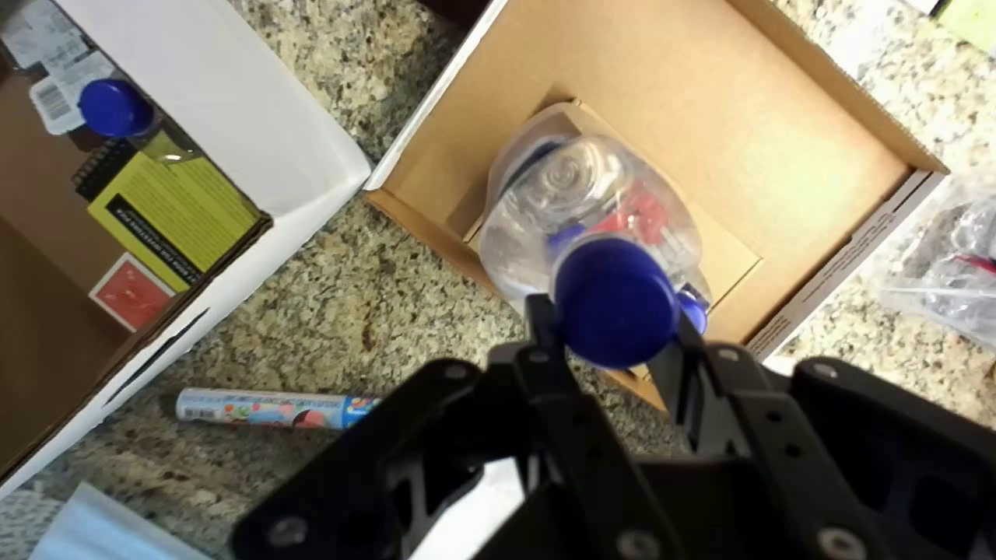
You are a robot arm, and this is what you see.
(1) where is the red packet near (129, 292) relative to the camera? answer as x, y, z in cm, using x right, y up, z forward.
Solution: (-36.1, -1.1, 55.4)
